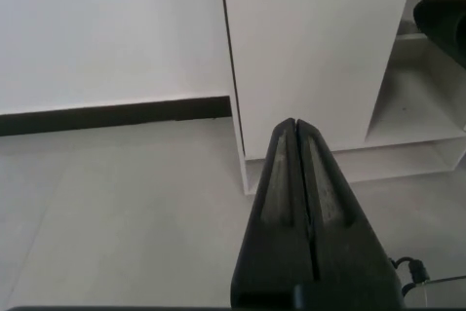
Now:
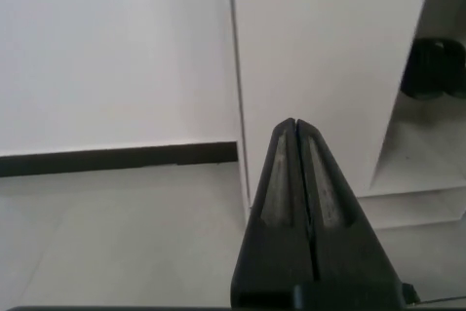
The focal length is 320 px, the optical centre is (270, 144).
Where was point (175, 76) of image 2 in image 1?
[167, 28]
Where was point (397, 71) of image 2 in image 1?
[392, 11]
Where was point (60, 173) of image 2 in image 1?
[56, 131]
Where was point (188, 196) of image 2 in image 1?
[185, 151]
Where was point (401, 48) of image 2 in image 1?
out of view
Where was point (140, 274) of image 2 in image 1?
[140, 224]
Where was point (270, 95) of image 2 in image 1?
[262, 37]
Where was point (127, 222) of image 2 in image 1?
[125, 177]
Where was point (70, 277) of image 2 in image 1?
[72, 228]
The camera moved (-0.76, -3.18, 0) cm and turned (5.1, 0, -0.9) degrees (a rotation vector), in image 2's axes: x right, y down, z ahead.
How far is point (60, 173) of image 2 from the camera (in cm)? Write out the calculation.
In image 1: (56, 131)
Lens distortion: small
With the camera's turn undone = (56, 131) rotated by (-5.1, 0, 0.9) degrees = (56, 156)
Shift in y = 156 - 173 = -17 px
Pixels from centre = 156 - 144 = 12 px
Depth = (focal length * move down - pixels from centre * move ahead) / shift = (320 * (-3.18) - 12 * 0) / (-17) = (-1017.6 - 0) / (-17) = -1017.6 / (-17) = 59.9 cm
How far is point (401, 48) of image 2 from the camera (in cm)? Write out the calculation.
In image 1: out of view, so can't triangulate
Depth by eye: about 35.6 cm
